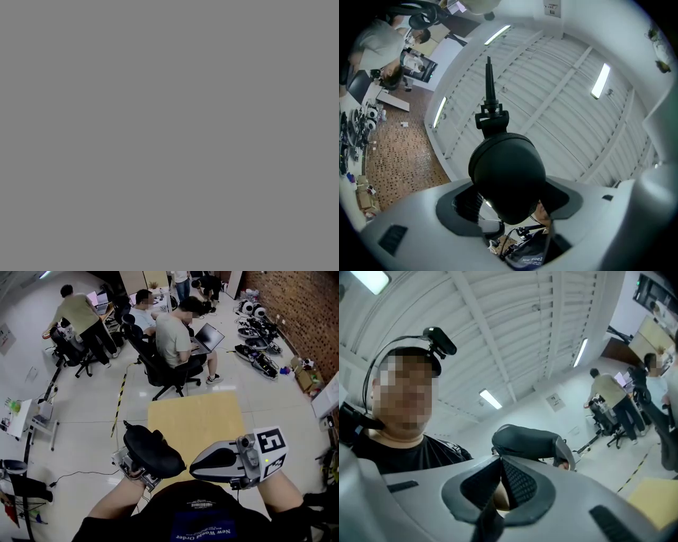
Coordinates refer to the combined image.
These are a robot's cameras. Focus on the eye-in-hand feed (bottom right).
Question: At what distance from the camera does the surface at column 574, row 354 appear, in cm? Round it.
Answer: 242cm, roughly.

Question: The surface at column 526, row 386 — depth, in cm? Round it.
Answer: 356cm.

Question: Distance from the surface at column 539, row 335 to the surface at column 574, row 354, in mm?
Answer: I get 1467mm.

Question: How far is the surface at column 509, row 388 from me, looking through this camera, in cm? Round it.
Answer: It's about 275cm away.

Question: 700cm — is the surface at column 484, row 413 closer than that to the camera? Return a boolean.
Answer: True

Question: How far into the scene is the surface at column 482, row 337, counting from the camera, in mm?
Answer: That's 1365mm.

